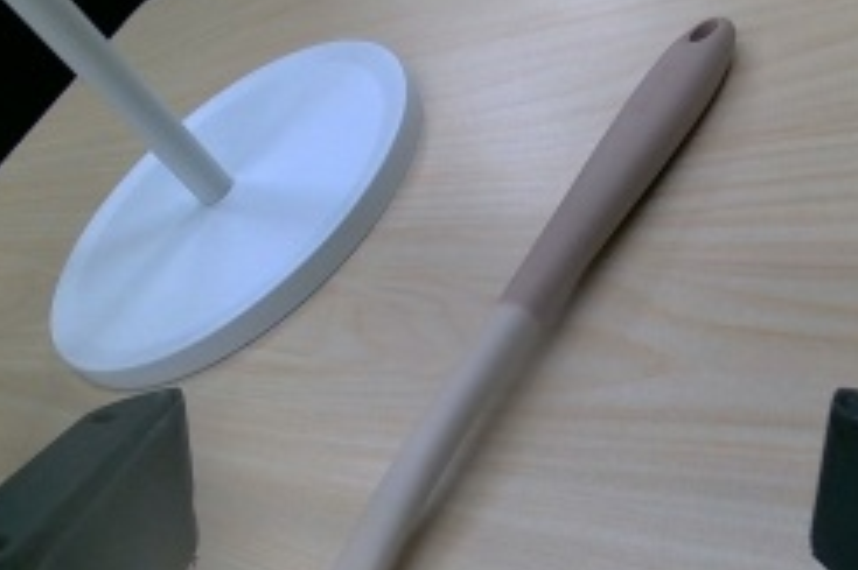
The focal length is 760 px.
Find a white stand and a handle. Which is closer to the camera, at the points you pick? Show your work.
White stand: at (239, 211), depth ≈ 33.9 cm
Handle: at (667, 106), depth ≈ 22.9 cm
Compare the depths: 22.9 < 33.9
Closer: handle
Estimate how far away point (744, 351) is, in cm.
18.6
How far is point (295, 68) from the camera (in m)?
0.40
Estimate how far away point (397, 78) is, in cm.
33.3
